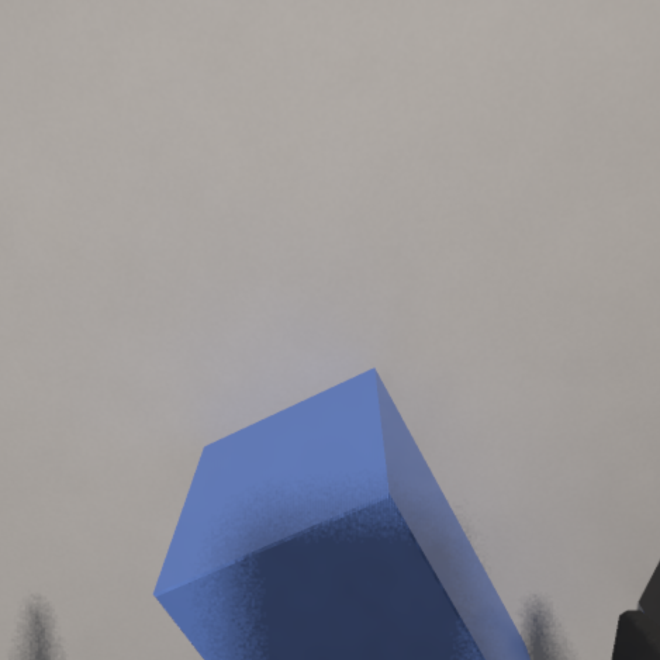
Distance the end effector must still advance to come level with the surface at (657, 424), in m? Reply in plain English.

The remaining forward travel before the fingers are even with the surface at (657, 424) is 0.039 metres.

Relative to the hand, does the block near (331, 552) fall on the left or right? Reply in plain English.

To line up with the block near (331, 552), the gripper must shift right.

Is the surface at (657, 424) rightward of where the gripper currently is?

Yes

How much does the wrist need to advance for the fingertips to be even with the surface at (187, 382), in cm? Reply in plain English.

To be level with the surface at (187, 382), the gripper must still advance 4.0 centimetres.

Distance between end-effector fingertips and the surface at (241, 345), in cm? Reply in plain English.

From the fingertips, the distance to the surface at (241, 345) comes to 4.7 centimetres.

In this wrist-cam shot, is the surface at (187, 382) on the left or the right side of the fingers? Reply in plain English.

With the gripper as reference, the surface at (187, 382) sits to the left.

